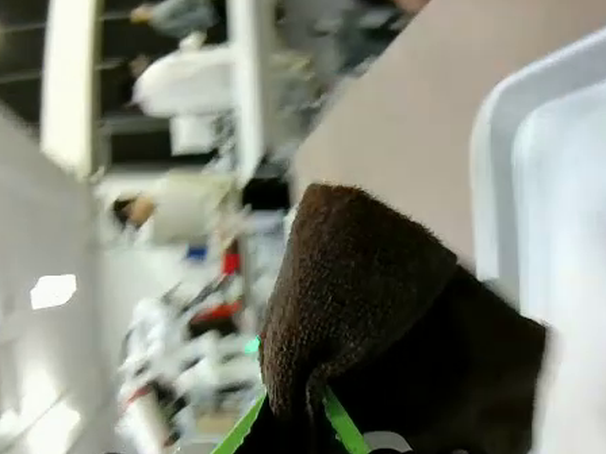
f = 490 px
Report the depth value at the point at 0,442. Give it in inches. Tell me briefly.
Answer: The point at 0,442 lies at roughly 102.8 inches from the camera.
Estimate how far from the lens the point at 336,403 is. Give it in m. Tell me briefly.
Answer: Measured from the camera, the point at 336,403 is 0.120 meters away.
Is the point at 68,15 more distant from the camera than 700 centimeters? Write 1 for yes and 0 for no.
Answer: 0
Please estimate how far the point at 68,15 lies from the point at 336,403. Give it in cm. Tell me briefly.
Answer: The 3D distance between the point at 68,15 and the point at 336,403 comes to 645.2 centimeters.
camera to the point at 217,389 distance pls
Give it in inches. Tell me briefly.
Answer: Seen from the camera, the point at 217,389 lies at a depth of 89.3 inches.
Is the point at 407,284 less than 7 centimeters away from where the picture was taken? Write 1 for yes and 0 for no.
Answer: 0
